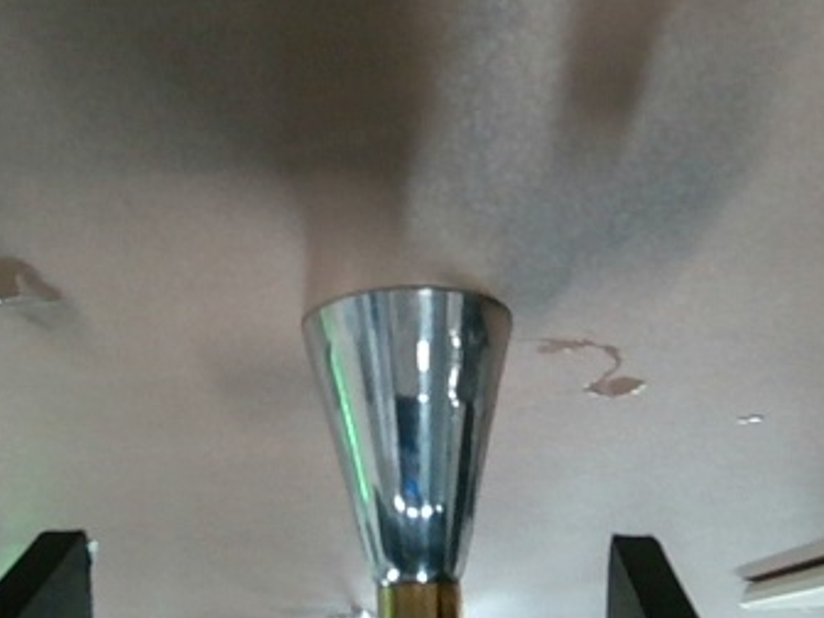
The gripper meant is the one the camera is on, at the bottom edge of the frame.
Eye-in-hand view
> fingers to the small metal jigger @ (408, 361) how far
No need to be exact. Answer in a sentence.
The gap from the gripper tips to the small metal jigger @ (408, 361) is around 4 cm.
